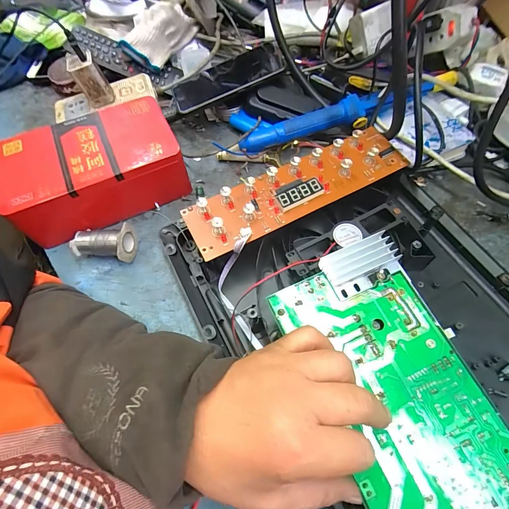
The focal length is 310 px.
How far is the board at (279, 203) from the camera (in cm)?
34.0
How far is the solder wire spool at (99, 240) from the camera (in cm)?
36.5
